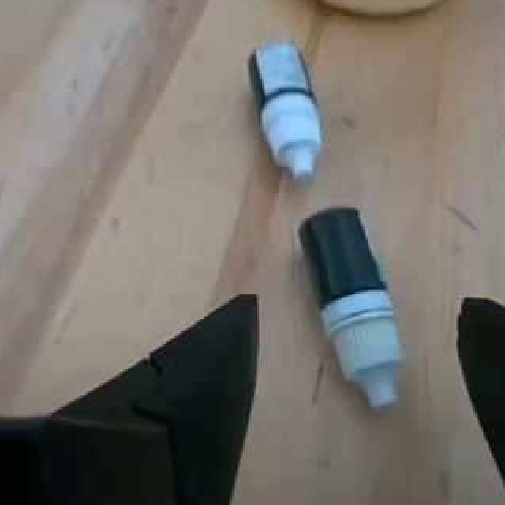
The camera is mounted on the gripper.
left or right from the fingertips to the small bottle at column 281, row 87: left
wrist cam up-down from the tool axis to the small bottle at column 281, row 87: up 4 centimeters
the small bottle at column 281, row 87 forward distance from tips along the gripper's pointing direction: 6 centimeters
